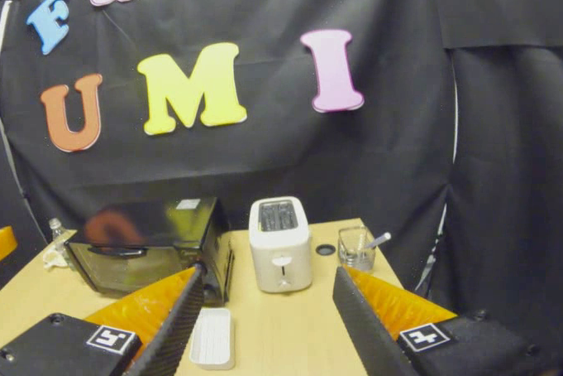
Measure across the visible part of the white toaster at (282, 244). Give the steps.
Physical size: about 12.3 cm
Endpoints: (250, 247), (310, 243)
Apparent size = sqrt((310 - 250)^2 + (247 - 243)^2) = 60 px
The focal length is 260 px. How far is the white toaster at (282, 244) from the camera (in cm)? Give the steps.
Distance = focal length * physical size / apparent size = 260 * 12.3 / 60 = 53.3 cm
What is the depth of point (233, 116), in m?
0.85
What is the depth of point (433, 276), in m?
0.95
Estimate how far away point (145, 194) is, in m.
0.92
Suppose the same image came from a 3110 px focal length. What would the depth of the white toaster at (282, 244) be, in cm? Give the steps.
Distance = focal length * physical size / apparent size = 3110 * 12.3 / 60 = 637.5 cm
